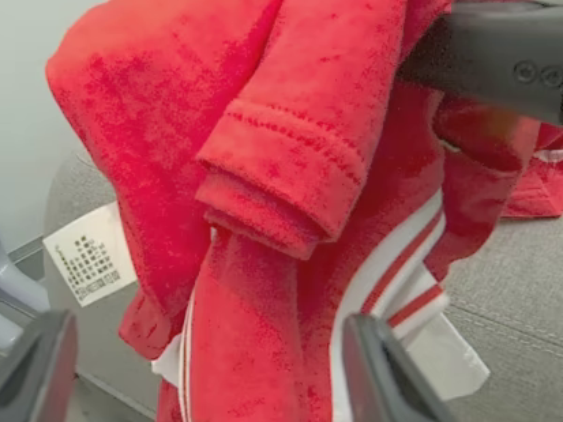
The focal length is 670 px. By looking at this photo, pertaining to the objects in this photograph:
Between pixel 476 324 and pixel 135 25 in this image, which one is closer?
pixel 135 25

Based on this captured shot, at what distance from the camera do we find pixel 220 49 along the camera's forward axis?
187 millimetres

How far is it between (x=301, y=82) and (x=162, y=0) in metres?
0.06

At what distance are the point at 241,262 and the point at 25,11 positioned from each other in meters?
0.74

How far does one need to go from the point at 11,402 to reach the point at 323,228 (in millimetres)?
98

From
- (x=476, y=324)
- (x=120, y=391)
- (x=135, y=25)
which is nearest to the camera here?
(x=135, y=25)

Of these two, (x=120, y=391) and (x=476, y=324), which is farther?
(x=120, y=391)

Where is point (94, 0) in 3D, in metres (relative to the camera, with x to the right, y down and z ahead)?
(-0.244, -0.276, 0.889)

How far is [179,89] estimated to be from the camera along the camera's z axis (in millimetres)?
189

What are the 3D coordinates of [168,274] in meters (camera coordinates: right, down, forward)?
(-0.034, 0.019, 0.201)

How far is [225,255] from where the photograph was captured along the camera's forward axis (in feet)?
0.59

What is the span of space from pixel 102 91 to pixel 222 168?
5.1 centimetres

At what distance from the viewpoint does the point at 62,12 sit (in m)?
0.85

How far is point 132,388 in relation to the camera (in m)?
0.57

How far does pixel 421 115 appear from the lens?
0.634 feet

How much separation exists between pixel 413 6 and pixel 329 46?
0.02 meters

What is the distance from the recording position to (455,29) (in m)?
0.17

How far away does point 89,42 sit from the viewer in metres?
0.20

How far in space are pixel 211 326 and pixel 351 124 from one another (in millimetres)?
63

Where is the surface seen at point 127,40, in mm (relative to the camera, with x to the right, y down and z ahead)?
(-43, -48, 191)

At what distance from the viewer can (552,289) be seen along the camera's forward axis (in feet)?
1.30

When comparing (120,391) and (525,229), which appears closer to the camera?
(525,229)

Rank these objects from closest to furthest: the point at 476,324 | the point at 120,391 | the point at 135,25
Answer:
the point at 135,25
the point at 476,324
the point at 120,391
